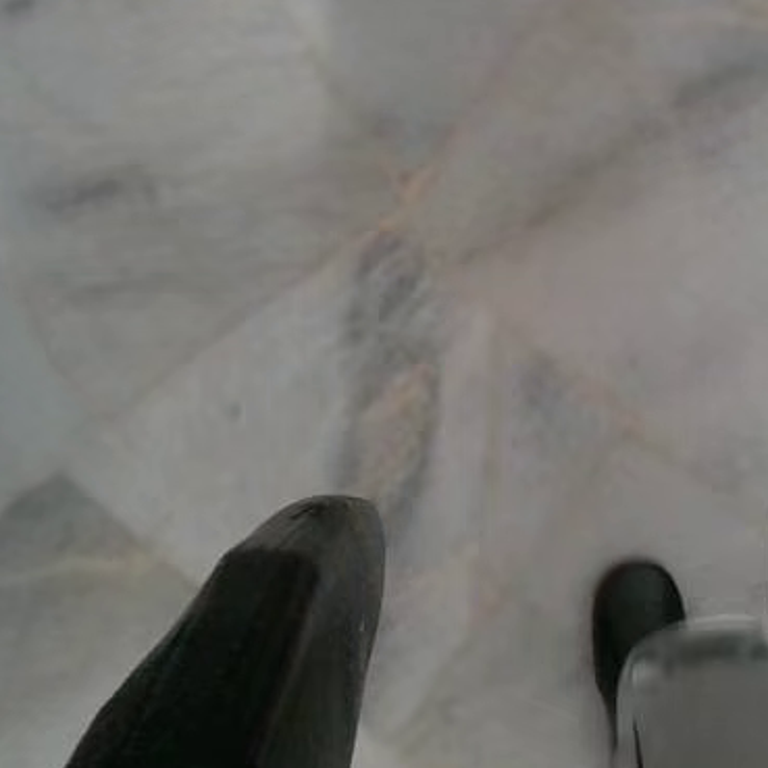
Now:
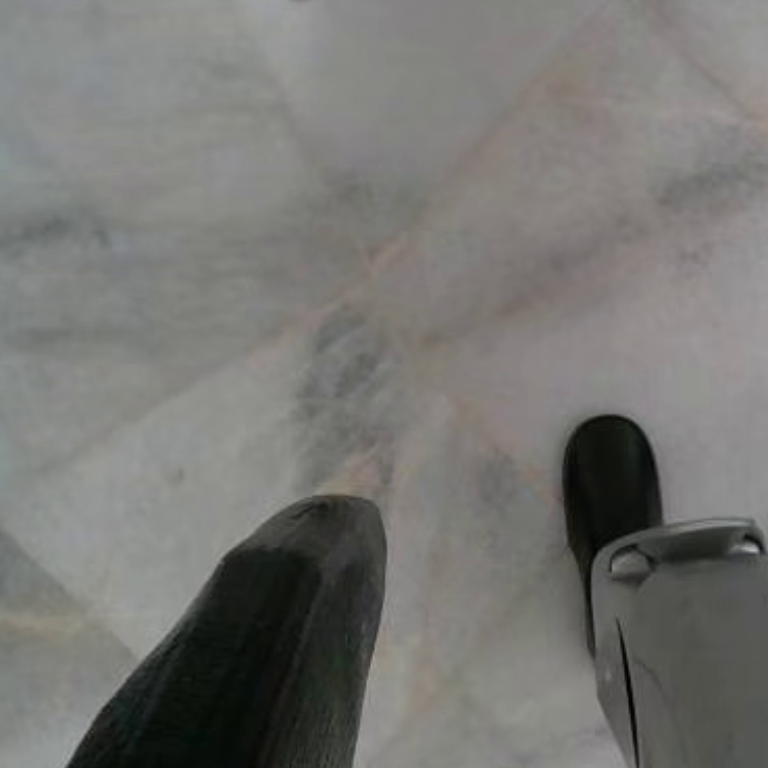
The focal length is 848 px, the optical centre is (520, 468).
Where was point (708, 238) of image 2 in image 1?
[724, 133]
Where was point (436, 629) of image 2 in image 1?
[492, 538]
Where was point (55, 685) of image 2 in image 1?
[127, 627]
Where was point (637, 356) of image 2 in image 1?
[666, 252]
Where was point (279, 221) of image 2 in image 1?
[314, 159]
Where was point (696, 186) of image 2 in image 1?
[707, 85]
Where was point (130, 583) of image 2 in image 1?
[193, 519]
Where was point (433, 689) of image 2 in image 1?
[495, 598]
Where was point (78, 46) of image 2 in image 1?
[119, 20]
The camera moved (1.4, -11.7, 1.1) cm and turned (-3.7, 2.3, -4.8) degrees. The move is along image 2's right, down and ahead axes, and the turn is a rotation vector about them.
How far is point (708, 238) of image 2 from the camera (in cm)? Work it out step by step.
In image 1: (724, 133)
Lens distortion: small
Corrected for the turn = (724, 133) rotated by (3.7, -2.3, 4.8) degrees = (723, 89)
Disparity in y = 89 - 238 = -149 px
Pixels from centre = 89 - 468 = -379 px
Depth = (focal length × move down - pixels from centre × move ahead) / disparity = (848 × (-11.7) - (-379) × 1.1) / (-149) = (-9921.6 - (-416.9)) / (-149) = -9504.7 / (-149) = 63.8 cm
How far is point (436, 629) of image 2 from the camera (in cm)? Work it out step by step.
In image 1: (492, 538)
Lens distortion: small
Corrected for the turn = (492, 538) rotated by (3.7, -2.3, 4.8) degrees = (455, 479)
Disparity in y = 479 - 629 = -150 px
Pixels from centre = 479 - 468 = 11 px
Depth = (focal length × move down - pixels from centre × move ahead) / disparity = (848 × (-11.7) - 11 × 1.1) / (-150) = (-9921.6 - 12.1) / (-150) = -9933.7 / (-150) = 66.2 cm
